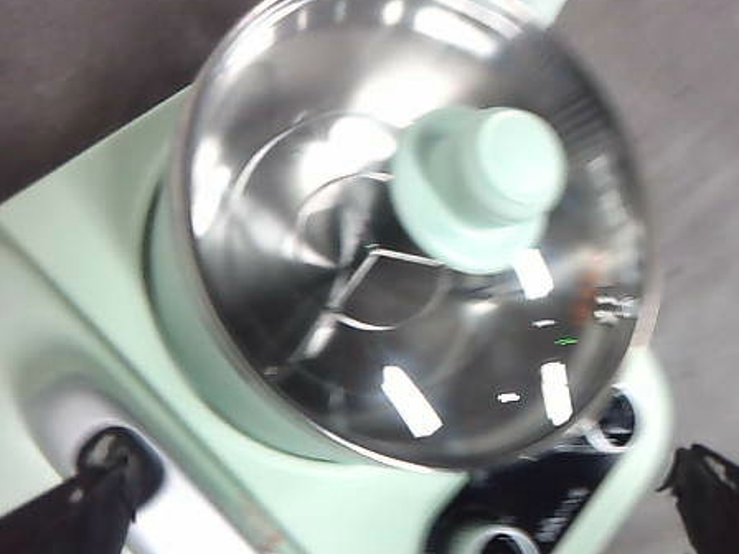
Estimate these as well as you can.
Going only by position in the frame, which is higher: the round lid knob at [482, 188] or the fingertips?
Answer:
The round lid knob at [482, 188] is higher in the frame.
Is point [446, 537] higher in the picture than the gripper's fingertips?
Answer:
No.
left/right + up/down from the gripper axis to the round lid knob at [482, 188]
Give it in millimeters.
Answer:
Aligning the claw with the round lid knob at [482, 188] in the gripper's own frame takes 18 mm right and 30 mm up.
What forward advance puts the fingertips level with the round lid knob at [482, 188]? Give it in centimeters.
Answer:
8.0 cm more.
